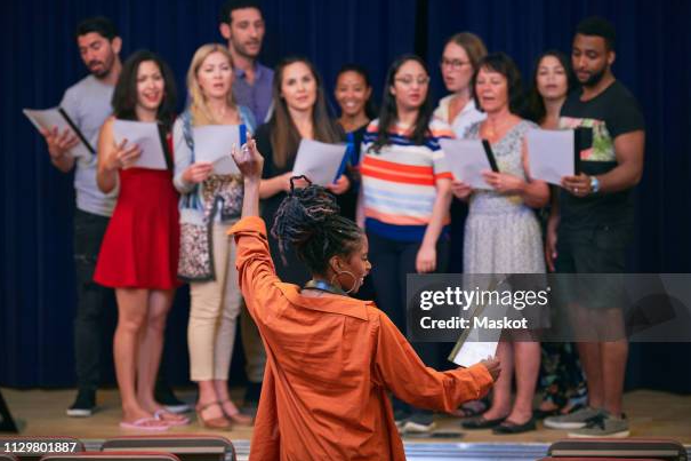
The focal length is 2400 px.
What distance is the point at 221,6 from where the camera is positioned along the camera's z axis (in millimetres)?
12976

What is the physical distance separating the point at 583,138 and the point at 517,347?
0.96 meters

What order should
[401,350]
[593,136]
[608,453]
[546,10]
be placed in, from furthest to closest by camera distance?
1. [546,10]
2. [593,136]
3. [608,453]
4. [401,350]

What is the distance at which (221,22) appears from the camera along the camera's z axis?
40.4 ft

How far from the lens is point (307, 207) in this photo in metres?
6.13

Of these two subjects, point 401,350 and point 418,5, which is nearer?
point 401,350

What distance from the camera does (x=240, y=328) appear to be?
12.3 meters

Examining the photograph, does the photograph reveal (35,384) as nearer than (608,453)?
No

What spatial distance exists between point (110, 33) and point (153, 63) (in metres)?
0.93

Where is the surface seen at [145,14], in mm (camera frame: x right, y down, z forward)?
(-1089, -1176, 13085)

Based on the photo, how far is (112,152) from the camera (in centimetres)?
1076

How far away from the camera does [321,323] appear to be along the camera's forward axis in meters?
6.06

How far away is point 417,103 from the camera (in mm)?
10672

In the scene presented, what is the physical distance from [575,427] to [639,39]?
2.71 metres

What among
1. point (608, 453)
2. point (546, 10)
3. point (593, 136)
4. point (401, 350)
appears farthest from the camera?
point (546, 10)

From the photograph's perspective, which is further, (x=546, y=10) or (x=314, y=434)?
(x=546, y=10)

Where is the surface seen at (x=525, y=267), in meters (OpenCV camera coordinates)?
(0.79, 0.16, 10.54)

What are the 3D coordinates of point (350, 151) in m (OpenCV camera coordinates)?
(0.02, -0.36, 10.93)

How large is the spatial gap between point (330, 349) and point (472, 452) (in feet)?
13.2

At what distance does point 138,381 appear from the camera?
37.2 feet

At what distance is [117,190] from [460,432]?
7.02ft

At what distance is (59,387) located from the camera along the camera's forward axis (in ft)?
43.4

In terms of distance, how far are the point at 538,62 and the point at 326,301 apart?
16.9 feet
